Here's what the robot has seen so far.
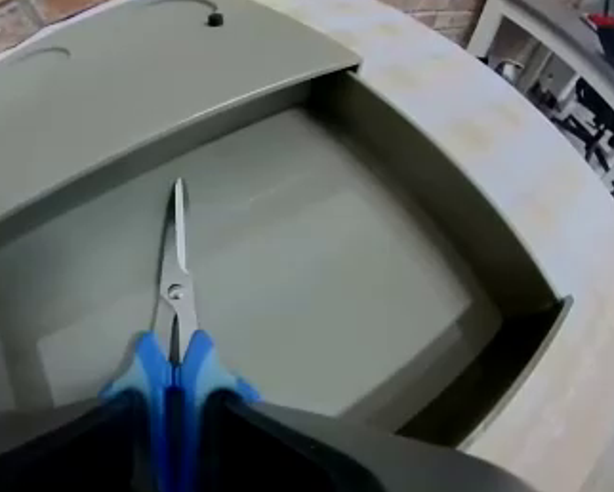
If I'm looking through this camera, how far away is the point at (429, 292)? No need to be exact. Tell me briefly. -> Around 144 millimeters.
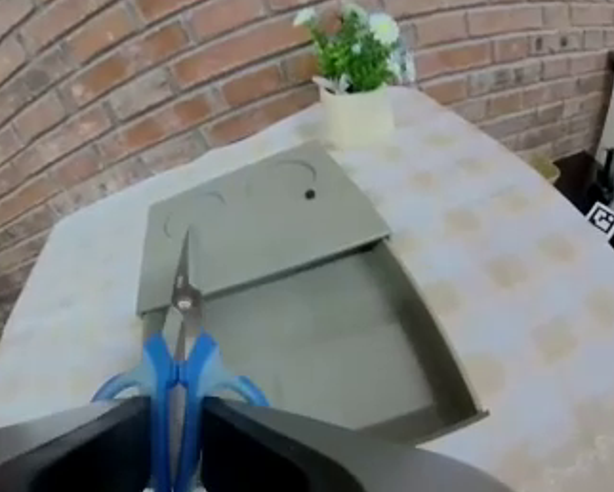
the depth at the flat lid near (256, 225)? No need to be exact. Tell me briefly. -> Around 285 millimeters.
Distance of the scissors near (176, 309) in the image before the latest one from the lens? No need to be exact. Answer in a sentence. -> I'd say 112 millimeters.
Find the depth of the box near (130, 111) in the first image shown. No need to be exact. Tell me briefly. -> About 104 millimeters.
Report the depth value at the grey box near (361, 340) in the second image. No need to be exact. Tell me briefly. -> Maybe 242 millimeters.
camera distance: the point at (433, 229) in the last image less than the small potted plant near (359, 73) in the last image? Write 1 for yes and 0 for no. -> 1
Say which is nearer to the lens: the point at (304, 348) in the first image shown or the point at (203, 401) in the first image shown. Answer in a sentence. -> The point at (203, 401) in the first image shown is closest.
